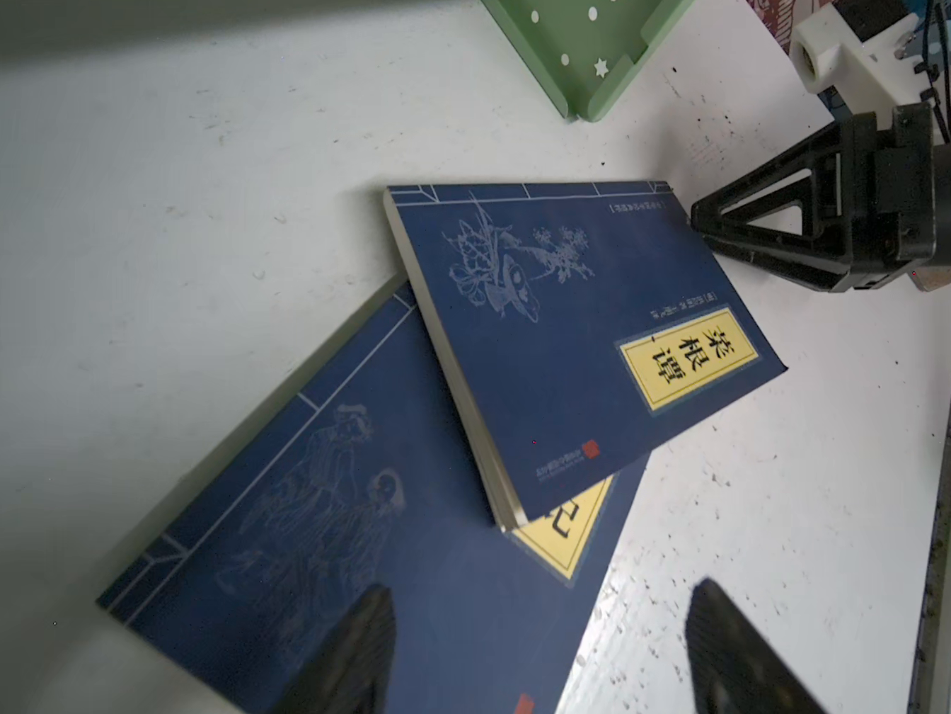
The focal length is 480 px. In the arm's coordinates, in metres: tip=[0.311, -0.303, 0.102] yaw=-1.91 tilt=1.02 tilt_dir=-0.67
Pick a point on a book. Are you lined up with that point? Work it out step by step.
Book: pixel (596, 335)
Spot straight below the gripper: (435, 595)
Offset right in the image ≈ 0.060 m
Offset up in the image ≈ 0.094 m
Image right, in the arm's axes = (cos(yaw), sin(yaw)) = (cos(-1.91), sin(-1.91)) = (-0.333, -0.943)
Image up, in the arm's axes = (-sin(yaw), cos(yaw)) = (0.943, -0.333)
Move = offset right * image right + offset up * image up = 0.060 * (-0.333, -0.943) + 0.094 * (0.943, -0.333) = (0.069, -0.088) m
Target = tip + move = (0.311, -0.303) + (0.069, -0.088) = (0.380, -0.391) m
Length of the move = sqrt(0.069^2 + (-0.088)^2) = 0.112 m
Lined up (within 0.02 m)? 0.112 >= 0.02, so no
